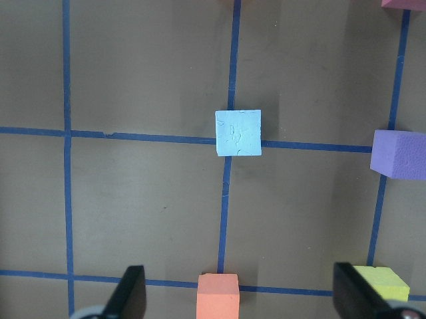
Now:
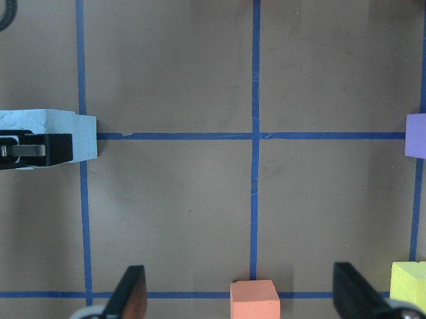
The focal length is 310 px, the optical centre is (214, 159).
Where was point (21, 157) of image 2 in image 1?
moved
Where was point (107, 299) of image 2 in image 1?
[87, 282]
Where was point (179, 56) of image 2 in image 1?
[159, 62]
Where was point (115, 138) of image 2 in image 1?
[97, 136]
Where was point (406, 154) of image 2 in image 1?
[371, 167]
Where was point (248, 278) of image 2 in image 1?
[216, 271]
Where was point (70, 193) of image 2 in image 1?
[55, 184]
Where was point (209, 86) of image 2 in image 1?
[187, 92]
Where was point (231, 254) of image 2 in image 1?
[201, 249]
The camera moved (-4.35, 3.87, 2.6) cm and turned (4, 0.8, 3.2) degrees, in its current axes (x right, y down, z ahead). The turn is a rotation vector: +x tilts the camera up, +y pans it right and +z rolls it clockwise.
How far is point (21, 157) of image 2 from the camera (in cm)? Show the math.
Same point in image 1: it moved, so can't triangulate
Estimated depth: about 26.6 cm
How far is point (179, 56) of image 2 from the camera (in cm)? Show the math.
Same point in image 1: (159, 62)
Lens distortion: small
Corrected for the turn = (159, 62) rotated by (-4, -0.8, -3.2) degrees = (151, 88)
Shift in y = 88 - 56 = 32 px
Pixels from centre = 88 - 159 = -71 px
Depth = (focal length * move down - pixels from centre * move ahead) / shift = (310 * 3.87 - (-71) * 2.6) / 32 = (1199.7 - (-184.6)) / 32 = 1384.3 / 32 = 43.3 cm
